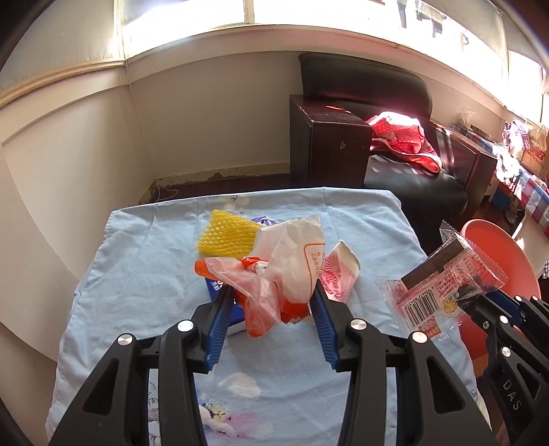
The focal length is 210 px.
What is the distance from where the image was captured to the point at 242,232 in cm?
25.6

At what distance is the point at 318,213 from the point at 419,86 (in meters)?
1.19

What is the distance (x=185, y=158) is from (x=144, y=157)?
0.29 m

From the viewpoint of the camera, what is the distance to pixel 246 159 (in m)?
1.31

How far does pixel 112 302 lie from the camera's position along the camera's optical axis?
21.1 cm

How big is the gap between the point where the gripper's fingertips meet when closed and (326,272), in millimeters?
94

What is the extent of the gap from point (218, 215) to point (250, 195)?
0.268 ft

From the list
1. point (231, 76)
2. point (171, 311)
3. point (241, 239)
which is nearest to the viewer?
point (171, 311)

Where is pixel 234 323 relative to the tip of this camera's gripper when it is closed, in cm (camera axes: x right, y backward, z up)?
(-3.4, -4.7, -4.7)

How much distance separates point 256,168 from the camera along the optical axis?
1.35m

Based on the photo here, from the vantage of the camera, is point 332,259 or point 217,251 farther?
point 217,251

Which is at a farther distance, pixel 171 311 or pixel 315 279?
pixel 171 311

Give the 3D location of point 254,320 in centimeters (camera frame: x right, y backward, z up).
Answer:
(-0.8, -8.9, -4.0)

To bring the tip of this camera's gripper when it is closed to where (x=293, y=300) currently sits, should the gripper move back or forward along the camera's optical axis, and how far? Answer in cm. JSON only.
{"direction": "back", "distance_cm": 3.2}

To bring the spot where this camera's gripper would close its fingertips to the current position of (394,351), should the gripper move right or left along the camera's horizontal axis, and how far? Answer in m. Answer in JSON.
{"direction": "right", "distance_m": 0.047}

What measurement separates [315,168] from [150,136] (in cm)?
110.8

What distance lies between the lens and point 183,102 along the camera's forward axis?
0.97 metres

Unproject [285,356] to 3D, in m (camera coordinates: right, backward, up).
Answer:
(0.012, -0.174, -0.116)

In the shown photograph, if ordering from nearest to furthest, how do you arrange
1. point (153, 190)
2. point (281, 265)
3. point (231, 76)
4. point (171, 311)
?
point (281, 265)
point (171, 311)
point (231, 76)
point (153, 190)

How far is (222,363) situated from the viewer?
0.17m

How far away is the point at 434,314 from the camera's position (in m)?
0.09

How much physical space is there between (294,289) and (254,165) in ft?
4.39

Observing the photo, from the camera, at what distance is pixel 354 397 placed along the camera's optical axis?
0.04 meters

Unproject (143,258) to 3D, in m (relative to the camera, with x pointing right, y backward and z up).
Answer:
(-0.189, -0.267, -0.037)

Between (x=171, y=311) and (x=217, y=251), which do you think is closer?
(x=171, y=311)

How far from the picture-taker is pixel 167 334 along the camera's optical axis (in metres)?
0.07

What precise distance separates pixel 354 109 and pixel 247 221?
36.68 inches
